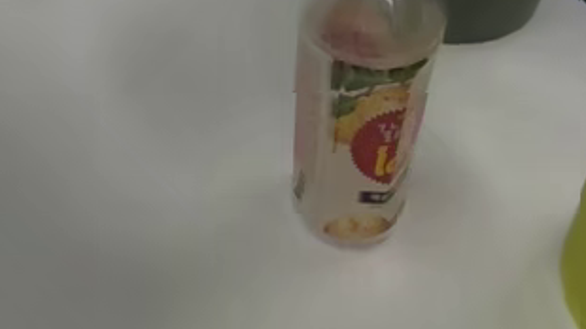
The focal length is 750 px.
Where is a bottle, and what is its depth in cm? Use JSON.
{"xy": [369, 34], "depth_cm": 31.7}
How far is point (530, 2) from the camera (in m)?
0.542
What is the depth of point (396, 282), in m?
0.427
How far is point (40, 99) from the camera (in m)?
0.502
